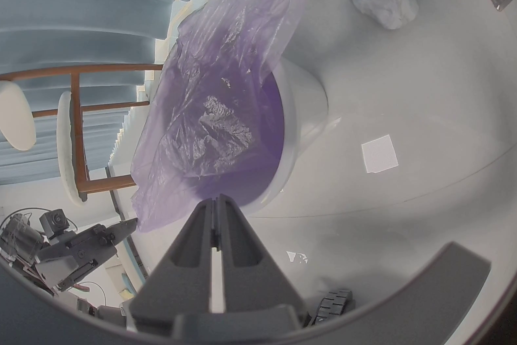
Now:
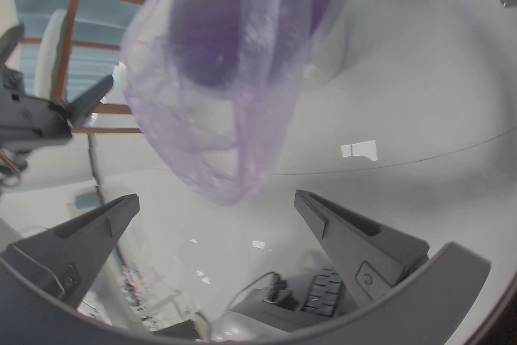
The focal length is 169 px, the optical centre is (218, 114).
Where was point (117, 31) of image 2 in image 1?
[120, 89]
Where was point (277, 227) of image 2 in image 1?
[289, 260]
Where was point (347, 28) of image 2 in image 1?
[326, 86]
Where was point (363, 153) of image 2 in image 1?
[352, 200]
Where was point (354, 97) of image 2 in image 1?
[339, 152]
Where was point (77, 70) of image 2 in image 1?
[89, 124]
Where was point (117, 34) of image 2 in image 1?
[121, 92]
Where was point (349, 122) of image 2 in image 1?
[336, 175]
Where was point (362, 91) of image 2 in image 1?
[346, 147]
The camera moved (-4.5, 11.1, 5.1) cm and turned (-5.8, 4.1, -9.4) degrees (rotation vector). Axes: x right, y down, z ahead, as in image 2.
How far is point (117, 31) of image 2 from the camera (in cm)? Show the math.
In image 1: (120, 89)
Lens distortion: too large to triangulate
Depth by eye ≈ 75.3 cm
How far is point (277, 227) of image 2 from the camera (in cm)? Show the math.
In image 1: (289, 260)
Lens distortion: too large to triangulate
Depth by eye ≈ 37.1 cm
